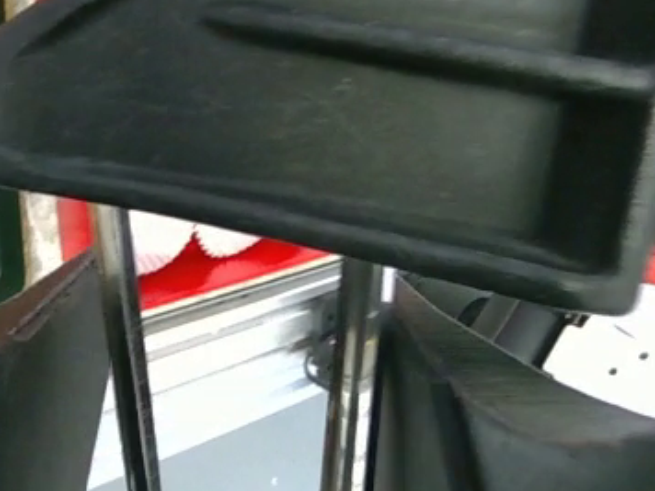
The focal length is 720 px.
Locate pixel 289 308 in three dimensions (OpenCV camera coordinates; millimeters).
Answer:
(-27, 43, 513)

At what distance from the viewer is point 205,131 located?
0.261ft

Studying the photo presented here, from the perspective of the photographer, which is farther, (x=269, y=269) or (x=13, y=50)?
(x=269, y=269)

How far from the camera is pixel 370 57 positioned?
0.257ft

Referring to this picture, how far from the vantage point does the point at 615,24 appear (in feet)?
0.256

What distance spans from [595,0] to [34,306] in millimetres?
84

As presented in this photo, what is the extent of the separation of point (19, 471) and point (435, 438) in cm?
5.2

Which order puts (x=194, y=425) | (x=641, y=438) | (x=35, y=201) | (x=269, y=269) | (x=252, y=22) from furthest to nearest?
(x=194, y=425) > (x=269, y=269) > (x=35, y=201) > (x=252, y=22) > (x=641, y=438)

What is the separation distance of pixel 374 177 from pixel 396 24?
1.7cm

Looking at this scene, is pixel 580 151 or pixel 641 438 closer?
pixel 641 438

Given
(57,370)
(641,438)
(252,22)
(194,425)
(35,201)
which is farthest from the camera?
(194,425)

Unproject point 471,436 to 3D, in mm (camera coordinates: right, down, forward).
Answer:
(13, 17, 69)

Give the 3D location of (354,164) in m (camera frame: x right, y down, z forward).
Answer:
(0.003, -0.009, 0.081)

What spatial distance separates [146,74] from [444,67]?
0.033m

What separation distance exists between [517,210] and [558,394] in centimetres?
2.0

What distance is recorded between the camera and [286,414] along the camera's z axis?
0.535 m

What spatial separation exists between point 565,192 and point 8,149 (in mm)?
63

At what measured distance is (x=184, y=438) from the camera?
48.0 centimetres

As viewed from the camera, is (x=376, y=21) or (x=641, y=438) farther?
(x=376, y=21)

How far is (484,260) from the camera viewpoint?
7.8 cm

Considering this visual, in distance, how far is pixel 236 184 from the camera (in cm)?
8.1

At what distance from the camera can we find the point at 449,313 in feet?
1.783

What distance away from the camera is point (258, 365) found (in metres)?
0.507
